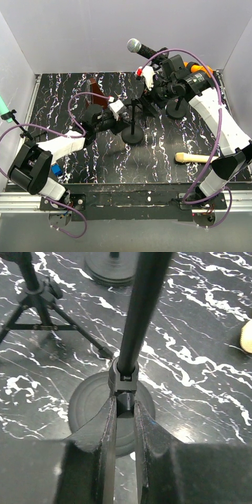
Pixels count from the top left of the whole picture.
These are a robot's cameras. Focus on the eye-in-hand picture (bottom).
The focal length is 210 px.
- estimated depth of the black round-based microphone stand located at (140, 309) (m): 0.079
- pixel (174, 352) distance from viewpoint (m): 0.329
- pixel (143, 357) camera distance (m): 0.320
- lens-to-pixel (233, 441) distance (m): 0.284
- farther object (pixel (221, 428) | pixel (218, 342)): pixel (218, 342)
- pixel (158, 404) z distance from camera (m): 0.292
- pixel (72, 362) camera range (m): 0.302
